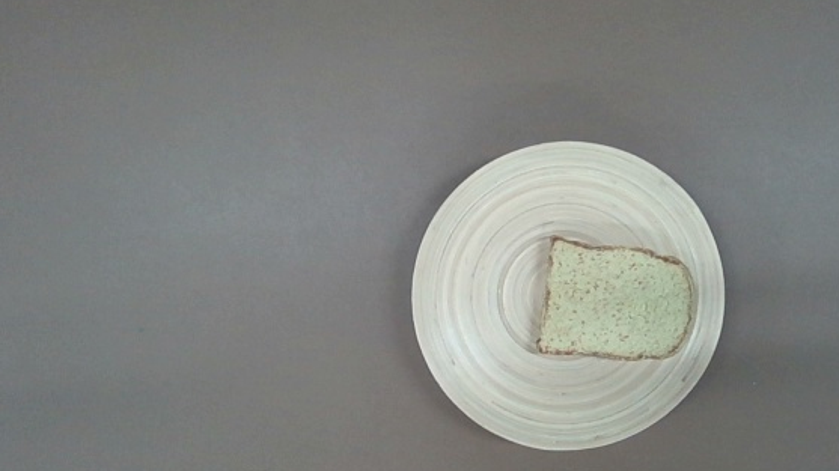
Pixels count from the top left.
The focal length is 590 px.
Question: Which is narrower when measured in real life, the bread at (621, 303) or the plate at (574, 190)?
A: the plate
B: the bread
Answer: B

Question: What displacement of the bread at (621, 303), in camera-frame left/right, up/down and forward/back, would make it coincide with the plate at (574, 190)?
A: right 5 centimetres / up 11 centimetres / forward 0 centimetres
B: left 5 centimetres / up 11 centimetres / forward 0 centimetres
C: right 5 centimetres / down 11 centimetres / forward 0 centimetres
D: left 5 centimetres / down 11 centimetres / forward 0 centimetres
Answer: B

